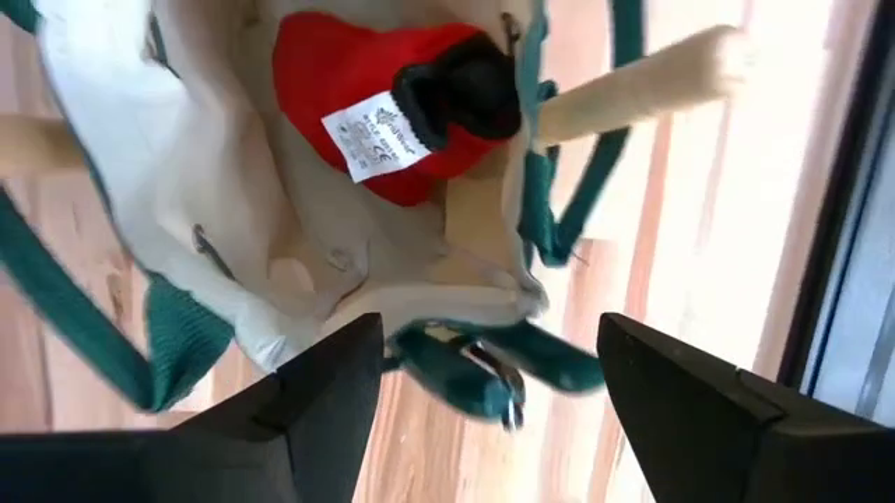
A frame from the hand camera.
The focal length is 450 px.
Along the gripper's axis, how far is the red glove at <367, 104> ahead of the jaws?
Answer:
approximately 4.7 cm
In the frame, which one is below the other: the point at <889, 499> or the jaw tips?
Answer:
the point at <889, 499>
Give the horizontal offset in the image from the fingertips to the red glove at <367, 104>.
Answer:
left: 3.8 cm
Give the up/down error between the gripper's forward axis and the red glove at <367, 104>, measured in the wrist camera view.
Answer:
up: 4.9 cm
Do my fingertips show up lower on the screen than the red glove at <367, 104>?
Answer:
yes
